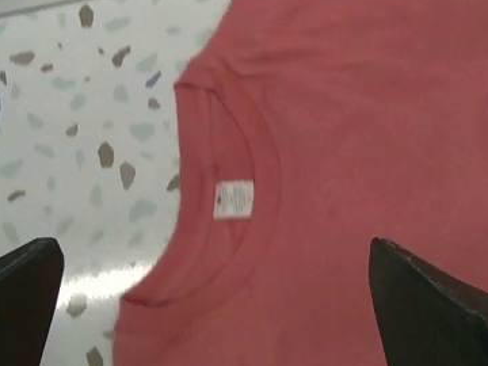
(1) How close are the fingertips to the bright pink t-shirt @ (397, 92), distance-wise?
Solution: ~29.9 cm
